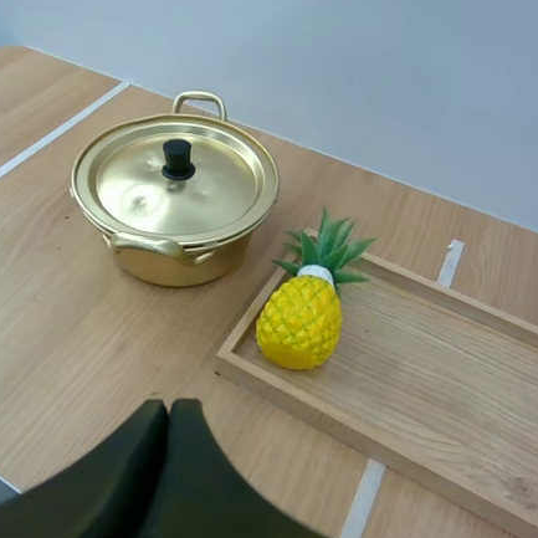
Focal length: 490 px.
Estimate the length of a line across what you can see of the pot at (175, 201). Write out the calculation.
True span ~ 16.5 cm
Edge pixels: (136, 120), (232, 269)
Span in pixels = sqrt((232 - 136)**2 + (269 - 120)**2) = 177 px
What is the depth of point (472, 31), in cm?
39.8
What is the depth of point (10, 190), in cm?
49.1
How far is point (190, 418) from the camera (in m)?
0.11
